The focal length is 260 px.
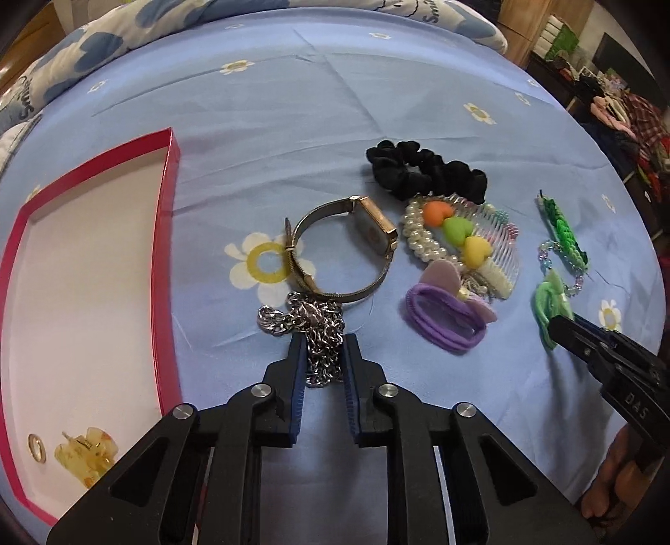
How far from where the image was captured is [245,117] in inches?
7.66

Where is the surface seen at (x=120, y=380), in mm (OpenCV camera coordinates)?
(-113, 58, 102)

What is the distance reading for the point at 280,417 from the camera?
0.230ft

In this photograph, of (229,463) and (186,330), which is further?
(186,330)

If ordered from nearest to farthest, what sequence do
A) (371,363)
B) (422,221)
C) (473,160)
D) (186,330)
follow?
(371,363) < (186,330) < (422,221) < (473,160)

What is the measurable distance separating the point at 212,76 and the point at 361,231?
28.7 centimetres

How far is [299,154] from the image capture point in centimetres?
17.7

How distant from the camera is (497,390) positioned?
11.5cm

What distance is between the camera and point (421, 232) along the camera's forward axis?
145 millimetres

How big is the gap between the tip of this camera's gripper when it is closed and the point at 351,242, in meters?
0.061

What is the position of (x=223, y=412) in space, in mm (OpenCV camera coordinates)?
(-32, 43, 70)

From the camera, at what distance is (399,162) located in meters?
0.159

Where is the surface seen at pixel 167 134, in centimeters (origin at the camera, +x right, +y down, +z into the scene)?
(-12.4, -11.3, 15.6)

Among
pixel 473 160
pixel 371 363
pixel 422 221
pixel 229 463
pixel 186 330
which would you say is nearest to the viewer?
pixel 229 463

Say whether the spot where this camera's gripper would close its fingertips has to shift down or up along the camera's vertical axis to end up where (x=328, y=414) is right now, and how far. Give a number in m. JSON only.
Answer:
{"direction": "down", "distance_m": 0.030}

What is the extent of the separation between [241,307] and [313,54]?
359mm

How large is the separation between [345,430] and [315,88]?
29.4cm

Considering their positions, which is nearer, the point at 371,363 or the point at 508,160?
the point at 371,363

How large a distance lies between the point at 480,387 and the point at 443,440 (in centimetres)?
7.4

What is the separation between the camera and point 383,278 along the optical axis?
0.137m

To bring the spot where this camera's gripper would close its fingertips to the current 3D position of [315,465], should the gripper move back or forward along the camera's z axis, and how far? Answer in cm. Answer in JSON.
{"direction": "back", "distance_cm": 3.3}

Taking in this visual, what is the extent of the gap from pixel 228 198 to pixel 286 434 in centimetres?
14.4

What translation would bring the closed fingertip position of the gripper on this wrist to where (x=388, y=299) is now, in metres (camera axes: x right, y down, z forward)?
(0.035, -0.023, 0.006)

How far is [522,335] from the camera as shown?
131 millimetres

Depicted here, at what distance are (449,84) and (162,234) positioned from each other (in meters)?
0.417

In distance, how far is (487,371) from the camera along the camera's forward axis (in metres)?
0.120
